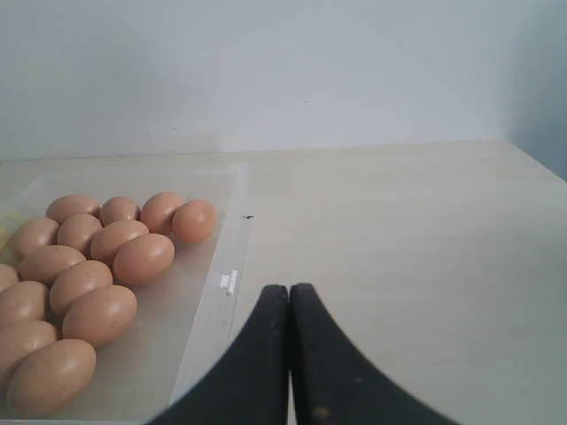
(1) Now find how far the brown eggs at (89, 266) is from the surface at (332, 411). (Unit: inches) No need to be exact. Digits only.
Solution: 14
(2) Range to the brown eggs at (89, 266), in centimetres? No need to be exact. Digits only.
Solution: 38
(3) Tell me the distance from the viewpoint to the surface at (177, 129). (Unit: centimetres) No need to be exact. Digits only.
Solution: 69
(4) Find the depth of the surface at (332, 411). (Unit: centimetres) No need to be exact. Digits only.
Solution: 6
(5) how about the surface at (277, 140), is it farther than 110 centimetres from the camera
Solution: nope
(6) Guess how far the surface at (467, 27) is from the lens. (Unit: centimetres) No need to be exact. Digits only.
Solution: 64
